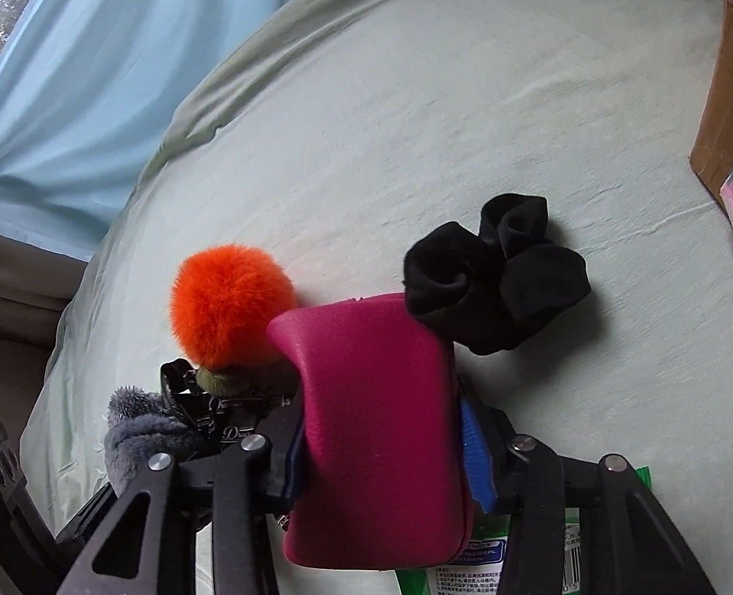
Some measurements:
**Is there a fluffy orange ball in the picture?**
Yes, there is a fluffy orange ball.

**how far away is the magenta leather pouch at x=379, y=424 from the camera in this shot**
About 0.092 m

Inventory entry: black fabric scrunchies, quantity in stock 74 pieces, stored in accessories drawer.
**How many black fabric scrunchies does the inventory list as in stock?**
74 pieces

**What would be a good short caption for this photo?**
Gripper holding a magenta pouch

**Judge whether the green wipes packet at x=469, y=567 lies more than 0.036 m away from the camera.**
Yes

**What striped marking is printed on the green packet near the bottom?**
A barcode

